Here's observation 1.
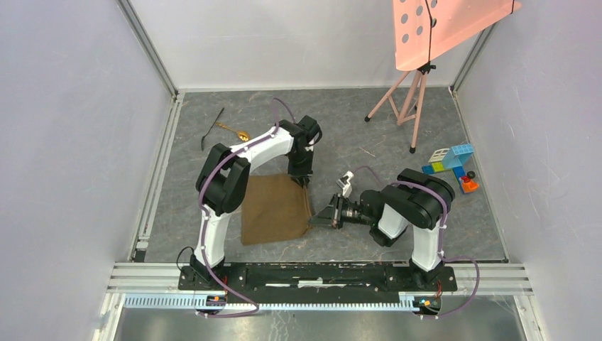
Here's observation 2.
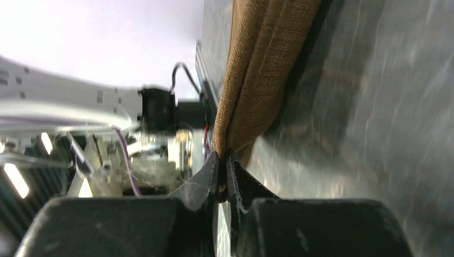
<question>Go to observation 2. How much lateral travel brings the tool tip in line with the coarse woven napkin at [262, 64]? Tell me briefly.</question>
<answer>2.2 centimetres to the right, more or less.</answer>
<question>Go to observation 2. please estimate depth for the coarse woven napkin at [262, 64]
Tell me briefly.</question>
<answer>Its depth is about 13.0 centimetres.</answer>
